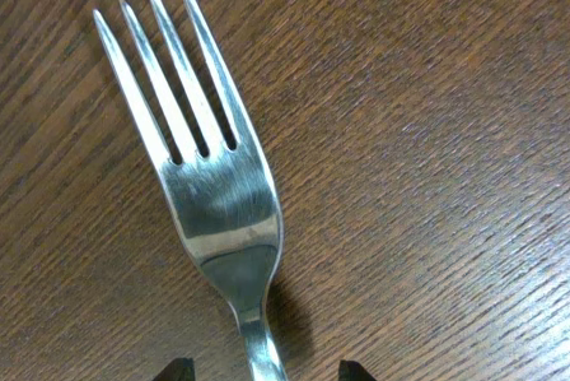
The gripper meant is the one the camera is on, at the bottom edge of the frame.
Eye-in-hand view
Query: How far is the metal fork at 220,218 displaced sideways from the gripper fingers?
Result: Left 0.4 inches.
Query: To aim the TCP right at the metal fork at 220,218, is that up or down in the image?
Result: Up.
